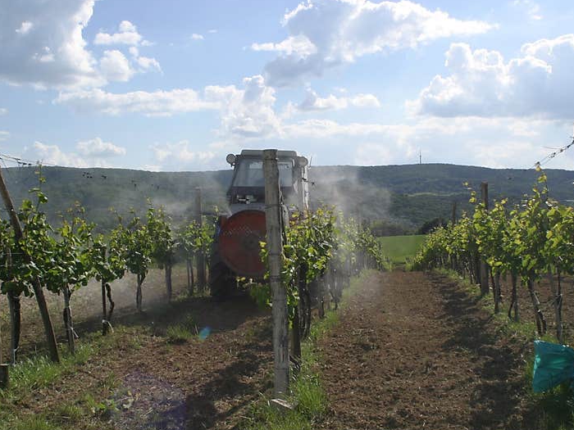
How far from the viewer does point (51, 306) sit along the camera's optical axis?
12439 mm

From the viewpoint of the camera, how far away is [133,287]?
16226mm

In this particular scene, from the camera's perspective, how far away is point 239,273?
10486mm

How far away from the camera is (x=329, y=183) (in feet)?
68.8

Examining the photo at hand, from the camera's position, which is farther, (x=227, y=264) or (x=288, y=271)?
(x=227, y=264)

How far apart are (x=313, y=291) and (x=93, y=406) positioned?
7.28 m

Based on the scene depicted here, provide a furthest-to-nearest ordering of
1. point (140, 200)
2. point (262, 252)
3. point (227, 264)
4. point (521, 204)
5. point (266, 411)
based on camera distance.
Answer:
point (140, 200) → point (227, 264) → point (521, 204) → point (262, 252) → point (266, 411)

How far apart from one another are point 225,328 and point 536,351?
18.3 ft

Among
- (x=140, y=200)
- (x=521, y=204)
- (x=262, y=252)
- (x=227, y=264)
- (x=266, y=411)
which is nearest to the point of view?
(x=266, y=411)

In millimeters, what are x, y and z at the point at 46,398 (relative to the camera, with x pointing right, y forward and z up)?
(-2594, 5956, -1979)

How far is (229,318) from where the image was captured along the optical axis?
34.5ft

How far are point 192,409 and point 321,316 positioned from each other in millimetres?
5539

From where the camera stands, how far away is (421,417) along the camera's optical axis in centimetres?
518

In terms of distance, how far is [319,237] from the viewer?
29.3 feet

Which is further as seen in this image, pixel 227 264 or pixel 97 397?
pixel 227 264

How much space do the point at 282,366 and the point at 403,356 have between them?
2.65 metres

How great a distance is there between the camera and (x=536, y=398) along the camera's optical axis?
5419 millimetres

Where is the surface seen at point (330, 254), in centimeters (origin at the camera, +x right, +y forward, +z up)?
(80, 1028, -72)

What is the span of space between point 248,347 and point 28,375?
3042 millimetres

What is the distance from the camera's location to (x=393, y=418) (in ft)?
16.9

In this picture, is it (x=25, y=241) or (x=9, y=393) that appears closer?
(x=9, y=393)

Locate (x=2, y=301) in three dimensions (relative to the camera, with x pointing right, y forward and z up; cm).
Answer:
(-695, 1354, -211)

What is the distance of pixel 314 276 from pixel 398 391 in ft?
10.0
